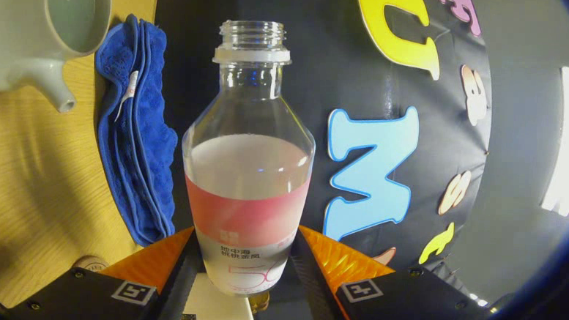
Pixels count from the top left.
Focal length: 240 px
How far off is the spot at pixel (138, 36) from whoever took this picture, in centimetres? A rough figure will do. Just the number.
20
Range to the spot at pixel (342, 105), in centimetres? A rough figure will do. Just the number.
50
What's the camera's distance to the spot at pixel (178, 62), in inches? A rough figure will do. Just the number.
15
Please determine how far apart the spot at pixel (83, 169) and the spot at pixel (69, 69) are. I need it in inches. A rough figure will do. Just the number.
4
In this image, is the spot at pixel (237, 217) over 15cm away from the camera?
no
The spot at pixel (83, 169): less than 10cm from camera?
no
